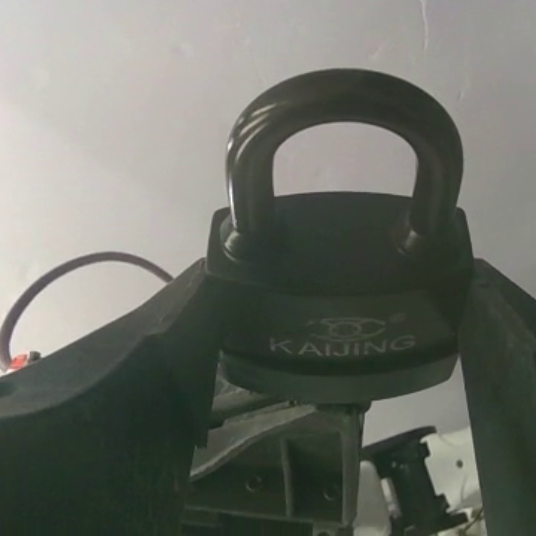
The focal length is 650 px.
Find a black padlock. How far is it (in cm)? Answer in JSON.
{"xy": [344, 264], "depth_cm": 13.0}
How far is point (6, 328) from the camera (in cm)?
76.0
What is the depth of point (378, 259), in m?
0.131
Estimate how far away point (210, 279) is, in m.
0.128
